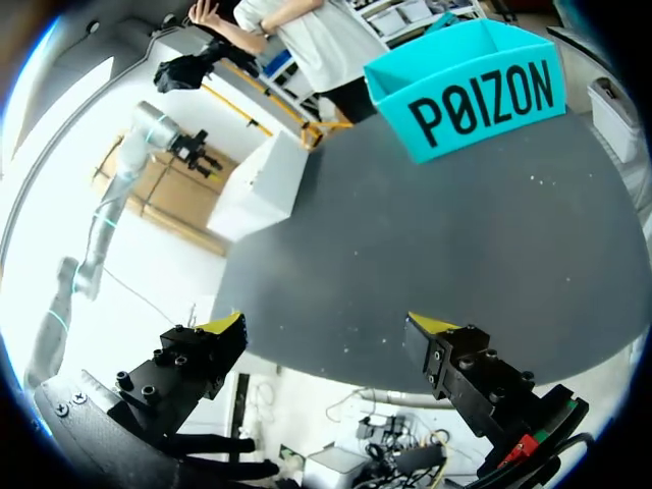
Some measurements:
The camera sees pixel column 197, row 122 at a depth of 5 feet.
A string stretched from pixel column 197, row 122 to pixel column 379, row 203 would measure 7 feet.
Comparing how far pixel column 376, row 195 and pixel column 420, row 290 are from the camera, the farther is pixel column 376, row 195.
Looking at pixel column 231, row 110 and pixel column 170, row 229, the one further back is pixel column 231, row 110.
The range from the camera to pixel column 208, row 98 is 5 feet.
